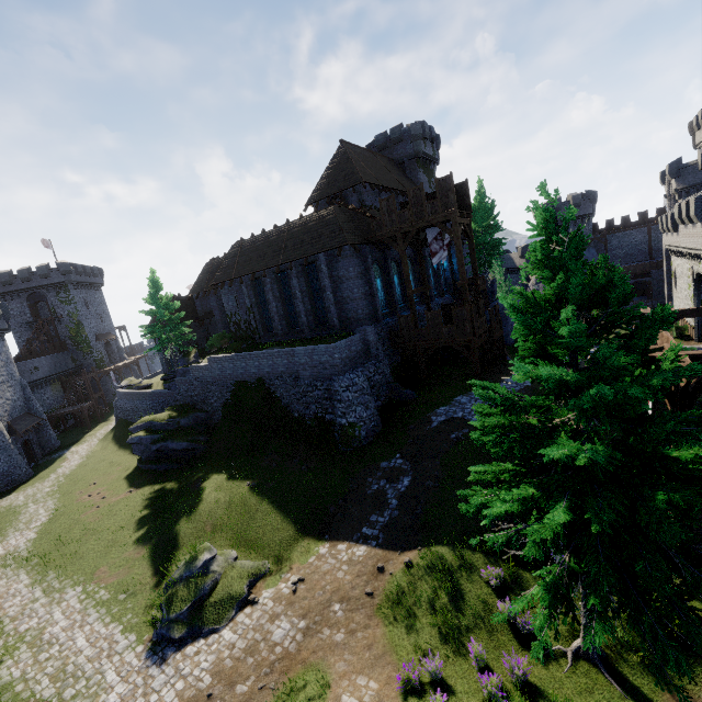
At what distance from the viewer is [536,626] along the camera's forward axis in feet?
19.6

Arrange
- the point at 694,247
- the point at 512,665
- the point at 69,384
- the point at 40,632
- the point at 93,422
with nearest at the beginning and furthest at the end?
the point at 512,665 → the point at 40,632 → the point at 694,247 → the point at 93,422 → the point at 69,384

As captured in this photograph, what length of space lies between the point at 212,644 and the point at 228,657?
100 centimetres

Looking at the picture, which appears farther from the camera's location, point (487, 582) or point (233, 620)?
point (233, 620)

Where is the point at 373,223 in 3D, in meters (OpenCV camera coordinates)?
(1.58, -8.97, 24.64)

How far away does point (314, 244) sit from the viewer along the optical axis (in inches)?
1006

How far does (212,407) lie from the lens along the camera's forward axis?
2969 cm

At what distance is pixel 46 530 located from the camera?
2259 cm

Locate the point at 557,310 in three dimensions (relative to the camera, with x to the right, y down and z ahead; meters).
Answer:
(4.16, -0.80, 7.05)

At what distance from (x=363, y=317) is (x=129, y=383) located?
32.8 metres

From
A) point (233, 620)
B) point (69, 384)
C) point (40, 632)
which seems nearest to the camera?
point (233, 620)

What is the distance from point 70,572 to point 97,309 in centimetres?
5473

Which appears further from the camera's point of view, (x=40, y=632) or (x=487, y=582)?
(x=40, y=632)

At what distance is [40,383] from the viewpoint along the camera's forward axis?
45375 millimetres

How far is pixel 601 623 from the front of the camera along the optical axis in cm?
572

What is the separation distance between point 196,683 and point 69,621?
7849 millimetres

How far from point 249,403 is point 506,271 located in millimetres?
58340

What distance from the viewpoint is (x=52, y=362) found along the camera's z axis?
4831 centimetres

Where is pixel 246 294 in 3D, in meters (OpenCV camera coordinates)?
(-9.09, -4.90, 30.45)

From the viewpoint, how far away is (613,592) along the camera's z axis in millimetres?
5996

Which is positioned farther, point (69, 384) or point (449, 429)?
point (69, 384)

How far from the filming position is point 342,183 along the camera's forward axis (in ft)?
108

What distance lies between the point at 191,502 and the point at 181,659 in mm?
9686
